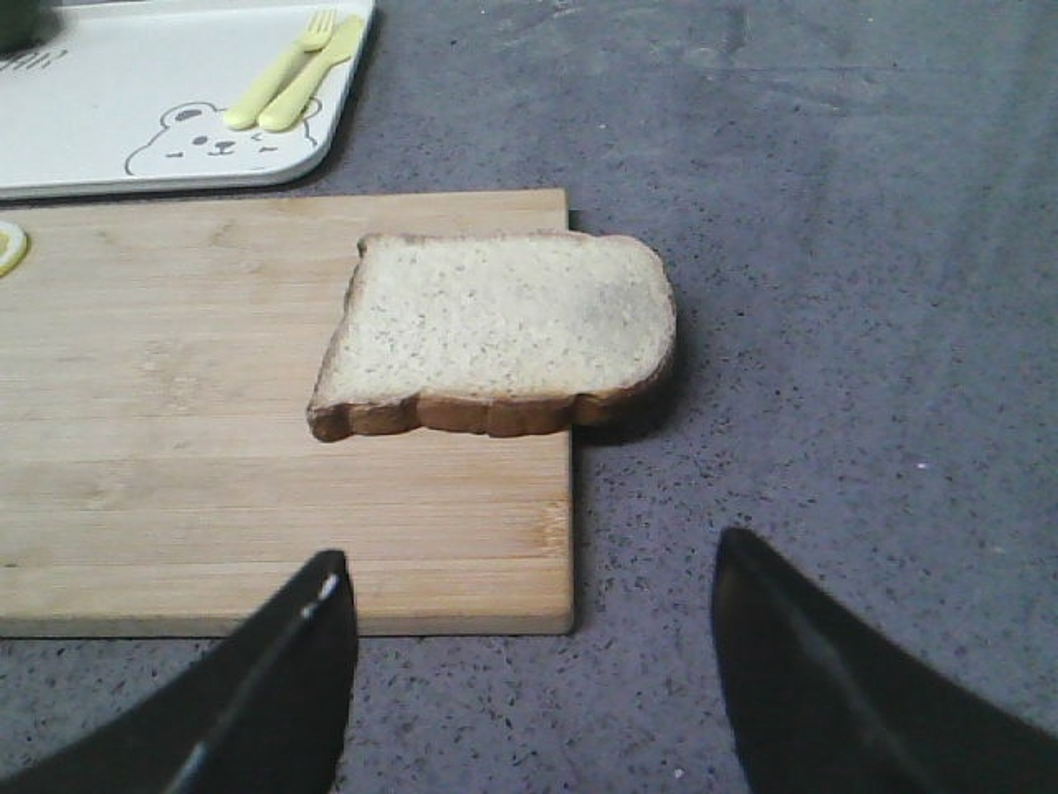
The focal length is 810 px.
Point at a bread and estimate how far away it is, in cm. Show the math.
Position in the image: (508, 334)
Edges: (333, 338), (674, 335)
Size in pixels = √((674 − 333)² + (338 − 335)²) = 341 px
Real size ≈ 13.5 cm
Depth = focal length × real size ÷ size in pixels = 810 × 13.5 ÷ 341 = 32.1 cm
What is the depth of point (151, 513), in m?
0.293
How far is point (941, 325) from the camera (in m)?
0.355
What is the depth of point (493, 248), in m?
0.359
